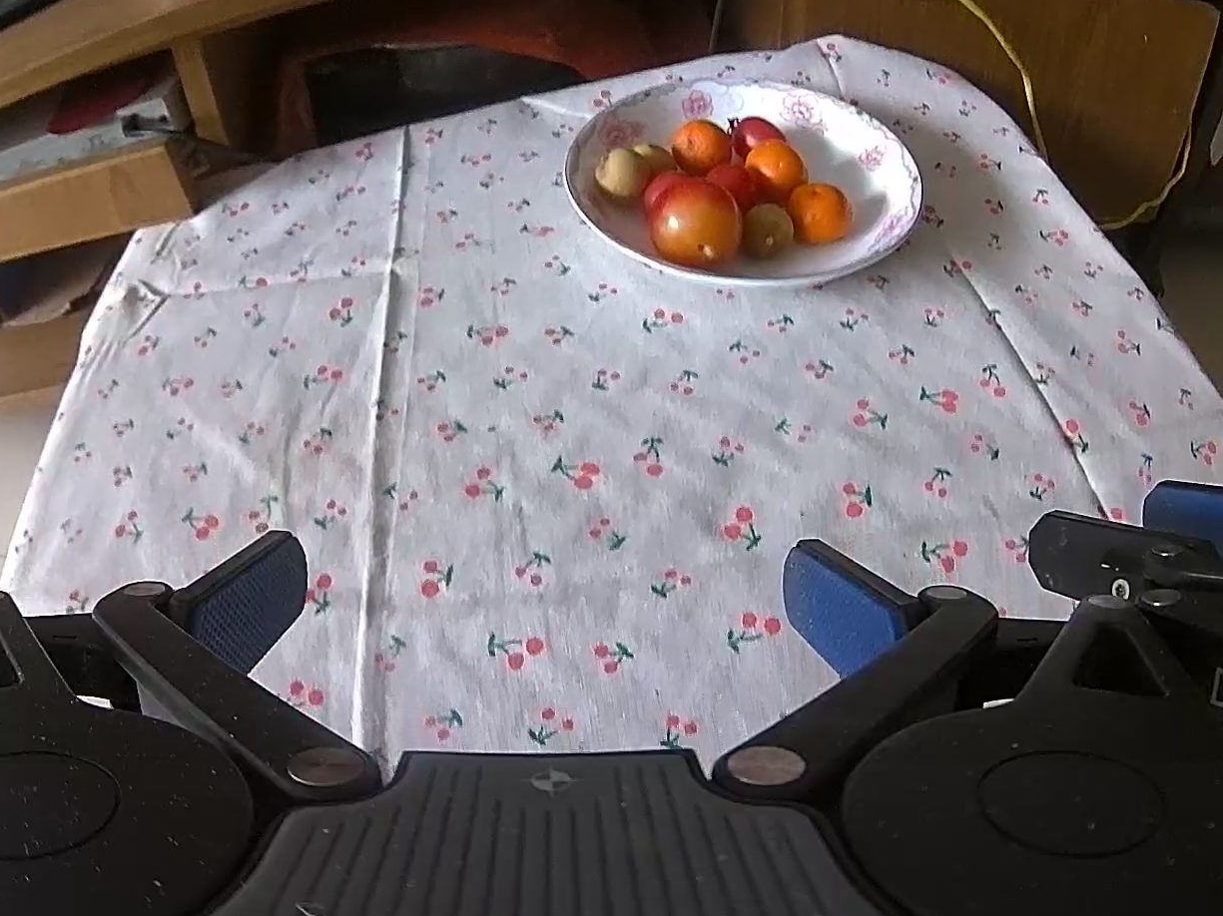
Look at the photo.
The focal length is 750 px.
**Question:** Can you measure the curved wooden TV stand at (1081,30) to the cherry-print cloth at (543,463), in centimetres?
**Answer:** 54.3 centimetres.

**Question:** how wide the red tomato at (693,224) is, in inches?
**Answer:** 1.6 inches.

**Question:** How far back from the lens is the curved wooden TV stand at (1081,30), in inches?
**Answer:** 17.0 inches.

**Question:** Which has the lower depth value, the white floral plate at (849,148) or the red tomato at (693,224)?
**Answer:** The red tomato.

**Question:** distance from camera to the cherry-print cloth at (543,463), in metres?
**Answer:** 0.294 metres.

